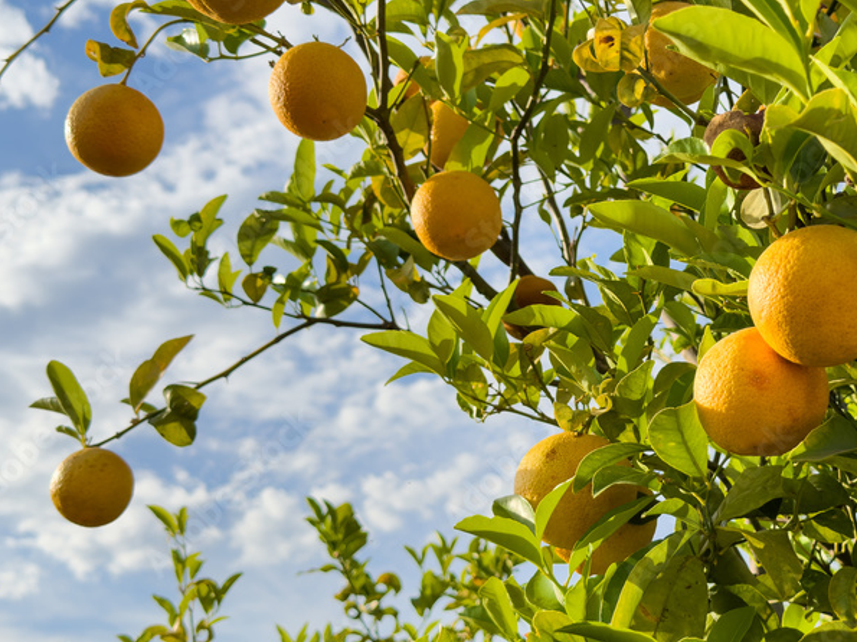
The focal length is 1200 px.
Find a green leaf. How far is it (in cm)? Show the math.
Location: (735, 46)
Endpoints: (661, 17), (805, 74)
Span in the image = √((805 - 661)² + (74 - 17)²) = 155 px
Actual span ≈ 6.8 cm
Distance from the camera = focal length · actual span / span in the image = 1200 · 6.8 / 155 = 52.6 cm
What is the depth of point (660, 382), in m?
0.701
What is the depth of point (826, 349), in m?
0.517
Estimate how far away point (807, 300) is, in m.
0.506
